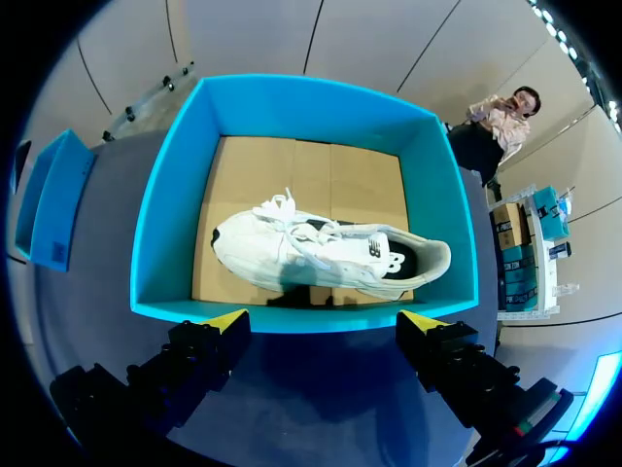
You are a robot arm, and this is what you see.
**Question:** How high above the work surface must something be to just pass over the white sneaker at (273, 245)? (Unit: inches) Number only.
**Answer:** 4.6

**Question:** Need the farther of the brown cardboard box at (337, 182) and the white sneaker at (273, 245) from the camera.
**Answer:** brown cardboard box

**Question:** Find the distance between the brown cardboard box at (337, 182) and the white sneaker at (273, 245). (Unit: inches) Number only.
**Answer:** 6.9

